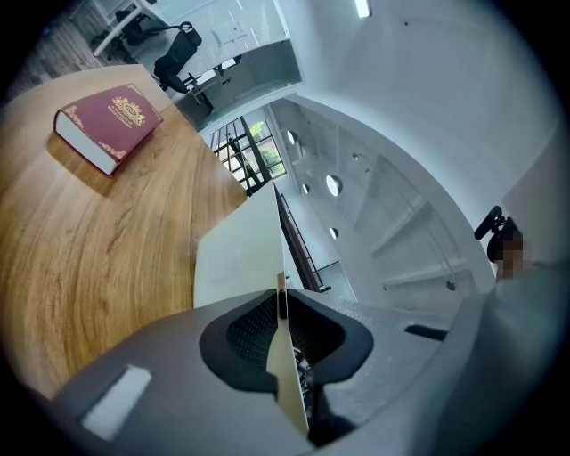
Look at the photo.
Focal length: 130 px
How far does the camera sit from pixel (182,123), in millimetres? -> Around 445 millimetres.
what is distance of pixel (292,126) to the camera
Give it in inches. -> Estimated at 187.5 inches.
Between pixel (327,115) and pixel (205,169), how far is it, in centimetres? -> The distance is about 194.7 centimetres.
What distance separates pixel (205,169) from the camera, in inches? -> It's 21.2 inches away.
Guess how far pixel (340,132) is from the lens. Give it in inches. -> It's roughly 130.2 inches from the lens.
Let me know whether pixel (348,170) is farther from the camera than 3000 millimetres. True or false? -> True.
